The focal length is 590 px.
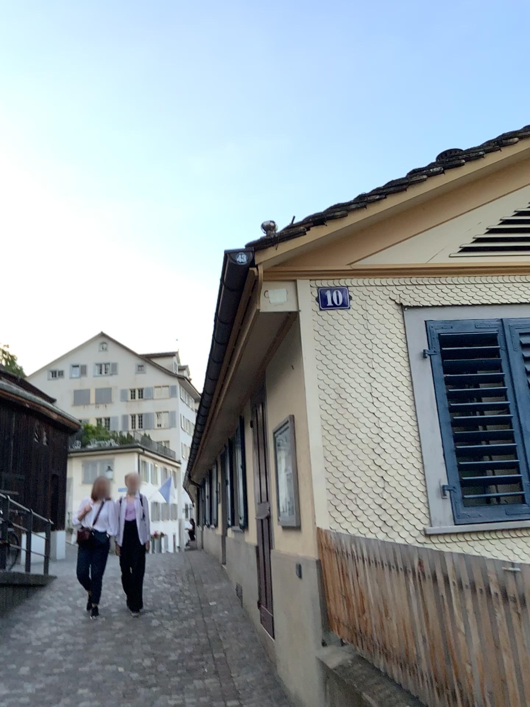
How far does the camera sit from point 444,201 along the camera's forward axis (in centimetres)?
412

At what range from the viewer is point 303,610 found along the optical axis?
344 centimetres

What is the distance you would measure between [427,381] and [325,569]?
1307 millimetres

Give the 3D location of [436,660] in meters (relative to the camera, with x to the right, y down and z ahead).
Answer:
(0.57, 1.04, 1.96)

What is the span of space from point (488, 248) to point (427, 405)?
1.19 metres

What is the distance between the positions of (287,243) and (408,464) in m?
1.56

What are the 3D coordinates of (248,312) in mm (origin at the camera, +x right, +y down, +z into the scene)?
(-109, -240, 4180)

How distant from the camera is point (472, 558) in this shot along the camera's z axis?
175cm

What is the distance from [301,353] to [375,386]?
0.51 meters

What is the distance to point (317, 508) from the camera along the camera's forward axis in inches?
135

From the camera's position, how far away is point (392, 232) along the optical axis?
4.02 metres

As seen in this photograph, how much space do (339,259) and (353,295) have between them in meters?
0.26

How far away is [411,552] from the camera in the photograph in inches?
82.9

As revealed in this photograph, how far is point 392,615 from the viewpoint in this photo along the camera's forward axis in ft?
7.70

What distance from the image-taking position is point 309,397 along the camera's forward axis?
3.61 metres

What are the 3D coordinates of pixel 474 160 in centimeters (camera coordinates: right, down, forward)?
(142, -125, 396)

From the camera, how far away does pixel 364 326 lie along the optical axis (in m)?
3.80
